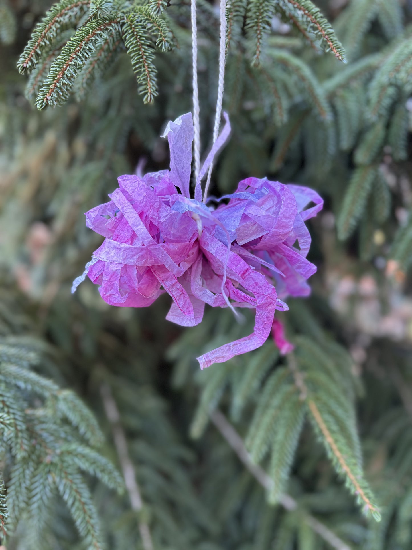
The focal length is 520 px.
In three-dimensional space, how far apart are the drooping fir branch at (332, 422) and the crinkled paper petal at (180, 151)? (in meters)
0.185 m
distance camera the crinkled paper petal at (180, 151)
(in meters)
0.229 m
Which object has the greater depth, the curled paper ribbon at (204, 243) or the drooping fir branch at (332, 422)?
the drooping fir branch
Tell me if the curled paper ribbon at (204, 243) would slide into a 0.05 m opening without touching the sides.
no
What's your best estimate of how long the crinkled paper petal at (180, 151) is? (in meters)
0.034 m
